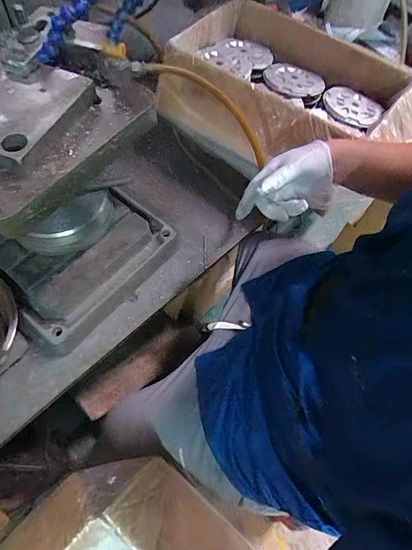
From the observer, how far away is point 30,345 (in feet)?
1.952

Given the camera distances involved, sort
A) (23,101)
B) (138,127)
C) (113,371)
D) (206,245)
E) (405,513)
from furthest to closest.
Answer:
(113,371)
(206,245)
(138,127)
(23,101)
(405,513)

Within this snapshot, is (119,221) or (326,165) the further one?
(119,221)

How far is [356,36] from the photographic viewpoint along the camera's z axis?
104.6 cm

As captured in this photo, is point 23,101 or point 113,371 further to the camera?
point 113,371

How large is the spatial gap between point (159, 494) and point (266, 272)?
0.407 m

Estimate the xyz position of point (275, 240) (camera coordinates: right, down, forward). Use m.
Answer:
(0.148, -0.073, 0.736)

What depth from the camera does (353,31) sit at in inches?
40.99

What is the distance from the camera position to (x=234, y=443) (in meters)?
0.474

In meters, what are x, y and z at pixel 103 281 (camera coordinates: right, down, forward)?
(-0.182, 0.011, 0.616)

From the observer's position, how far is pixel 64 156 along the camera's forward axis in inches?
15.53

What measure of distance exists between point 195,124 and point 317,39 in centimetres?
37.5

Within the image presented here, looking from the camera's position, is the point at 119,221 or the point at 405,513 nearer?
the point at 405,513

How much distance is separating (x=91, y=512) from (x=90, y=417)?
1.304ft

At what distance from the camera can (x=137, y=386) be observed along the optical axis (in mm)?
889

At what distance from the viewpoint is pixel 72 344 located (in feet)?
1.968

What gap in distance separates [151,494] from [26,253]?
0.417 m

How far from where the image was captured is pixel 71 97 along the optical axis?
1.314ft

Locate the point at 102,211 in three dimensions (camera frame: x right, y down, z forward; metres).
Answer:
(-0.185, -0.113, 0.619)

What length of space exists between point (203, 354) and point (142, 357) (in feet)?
1.469

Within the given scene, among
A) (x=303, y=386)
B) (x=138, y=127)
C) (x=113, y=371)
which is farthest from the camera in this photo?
(x=113, y=371)

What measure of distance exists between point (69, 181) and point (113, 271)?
0.251 metres

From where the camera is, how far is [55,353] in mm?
595
